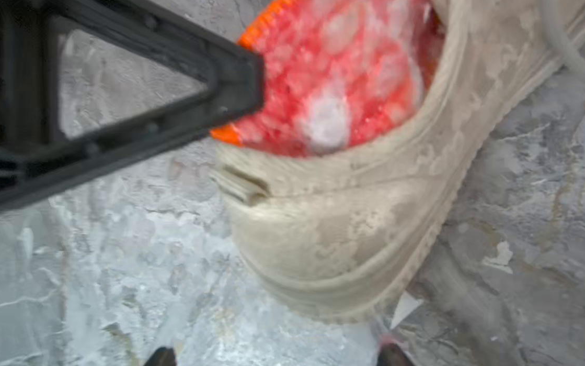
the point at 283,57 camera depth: 0.098 meters
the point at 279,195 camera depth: 0.096 meters
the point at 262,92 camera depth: 0.096 meters
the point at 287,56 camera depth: 0.098 meters
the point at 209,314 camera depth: 0.214 meters
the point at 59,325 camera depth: 0.252 meters
